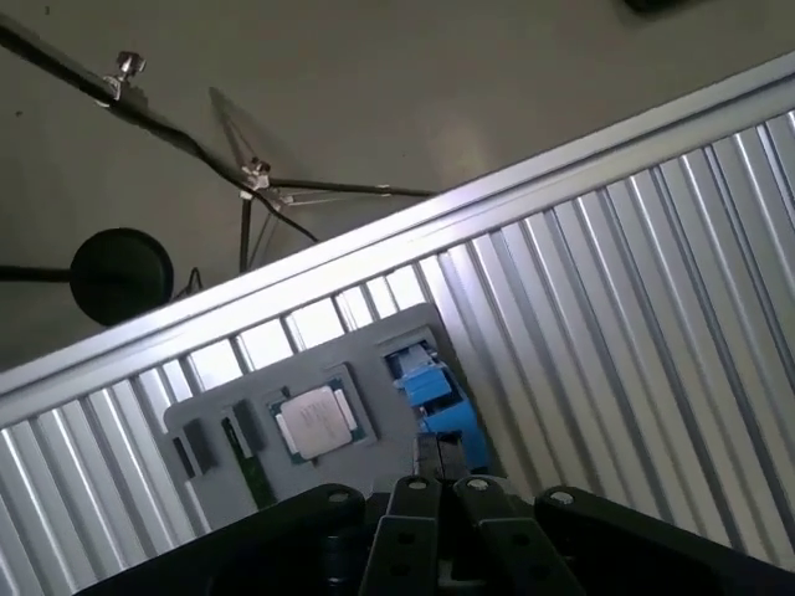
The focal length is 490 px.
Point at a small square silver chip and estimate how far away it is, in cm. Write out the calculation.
Location: (314, 422)
Opposite edges: (283, 437), (350, 407)
Size in pixels = √((350 - 283)² + (437 - 407)²) = 73 px
Real size ≈ 5.0 cm
Distance from the camera = focal length · real size / size in pixels = 490 · 5.0 / 73 = 33.6 cm
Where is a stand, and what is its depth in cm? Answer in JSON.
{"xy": [121, 271], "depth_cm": 116.5}
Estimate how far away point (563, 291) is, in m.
0.34
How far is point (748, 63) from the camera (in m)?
1.15
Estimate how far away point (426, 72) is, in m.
1.15
